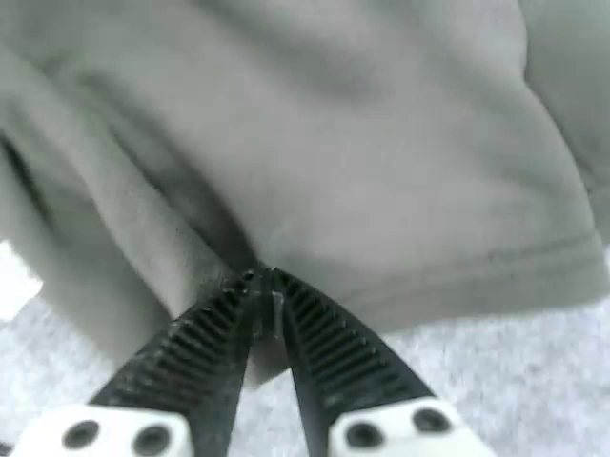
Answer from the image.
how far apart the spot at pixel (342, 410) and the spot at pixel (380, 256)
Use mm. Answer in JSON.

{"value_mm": 75}

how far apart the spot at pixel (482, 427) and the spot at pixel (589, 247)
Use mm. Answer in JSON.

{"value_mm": 106}

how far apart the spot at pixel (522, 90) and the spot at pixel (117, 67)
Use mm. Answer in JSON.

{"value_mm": 115}

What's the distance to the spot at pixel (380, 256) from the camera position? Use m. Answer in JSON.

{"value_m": 0.149}

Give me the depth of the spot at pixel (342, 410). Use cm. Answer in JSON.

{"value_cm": 8.1}

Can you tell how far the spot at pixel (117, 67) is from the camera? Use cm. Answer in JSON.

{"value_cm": 12.5}

